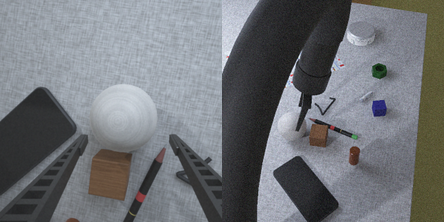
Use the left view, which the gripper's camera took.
The cube at (110,174) sideways from the fingers: how far?
Answer:
1.8 cm to the left.
How far in the gripper's pointing direction does the cube at (110,174) lie beyond the fingertips?
Answer:
0.9 cm.
up or down, tool frame, gripper line to the cube at (110,174), how far
1) 4.5 cm up
2) 4.5 cm down
Answer:
2) 4.5 cm down
